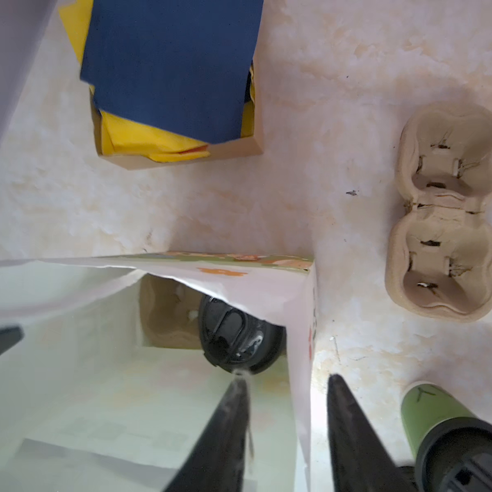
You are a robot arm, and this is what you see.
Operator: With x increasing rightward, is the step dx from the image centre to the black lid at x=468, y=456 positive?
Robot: Yes
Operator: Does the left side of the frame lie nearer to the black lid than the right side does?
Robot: No
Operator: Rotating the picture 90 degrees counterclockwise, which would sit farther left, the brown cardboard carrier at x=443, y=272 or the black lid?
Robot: The brown cardboard carrier
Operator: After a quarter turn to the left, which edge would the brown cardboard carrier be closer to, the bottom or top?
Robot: Top
